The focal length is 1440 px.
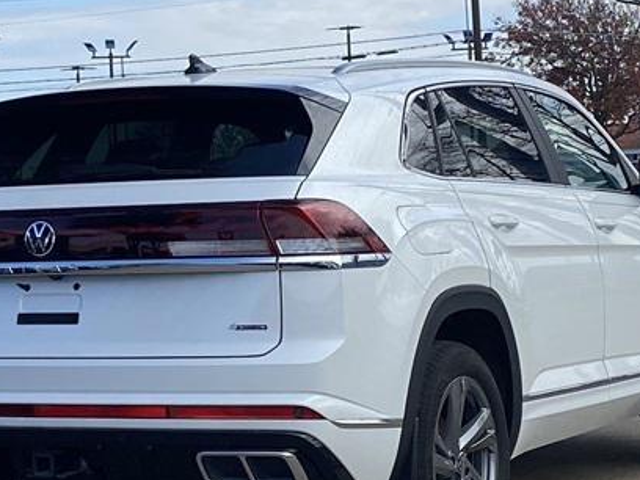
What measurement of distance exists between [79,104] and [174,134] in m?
0.44

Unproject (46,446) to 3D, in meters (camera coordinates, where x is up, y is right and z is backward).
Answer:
(-0.67, -0.89, -4.66)

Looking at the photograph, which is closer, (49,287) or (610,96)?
(49,287)

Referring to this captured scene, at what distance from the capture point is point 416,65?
5.82 metres

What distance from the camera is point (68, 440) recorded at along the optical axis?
15.1ft

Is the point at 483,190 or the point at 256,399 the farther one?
the point at 483,190

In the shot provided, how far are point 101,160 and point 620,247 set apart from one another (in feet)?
8.41

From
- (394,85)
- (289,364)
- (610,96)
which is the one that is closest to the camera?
(289,364)

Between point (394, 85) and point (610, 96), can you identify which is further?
point (610, 96)

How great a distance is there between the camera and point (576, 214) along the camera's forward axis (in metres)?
6.15

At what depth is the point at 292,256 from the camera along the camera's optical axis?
4.46 meters

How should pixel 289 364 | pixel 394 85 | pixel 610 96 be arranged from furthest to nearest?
1. pixel 610 96
2. pixel 394 85
3. pixel 289 364

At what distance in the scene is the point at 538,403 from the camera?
18.7 feet

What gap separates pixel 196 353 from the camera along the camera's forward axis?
4.51 m

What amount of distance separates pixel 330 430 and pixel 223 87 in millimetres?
1299

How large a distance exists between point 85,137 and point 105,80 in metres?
0.44

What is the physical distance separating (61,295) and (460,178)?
160cm

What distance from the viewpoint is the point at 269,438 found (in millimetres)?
4403

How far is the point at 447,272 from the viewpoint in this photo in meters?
4.99

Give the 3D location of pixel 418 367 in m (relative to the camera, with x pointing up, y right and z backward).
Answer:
(-0.42, 0.32, -4.78)

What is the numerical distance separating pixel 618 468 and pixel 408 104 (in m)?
2.90

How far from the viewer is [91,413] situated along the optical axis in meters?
4.57

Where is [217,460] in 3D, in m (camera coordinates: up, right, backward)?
(-0.69, -0.32, -4.48)
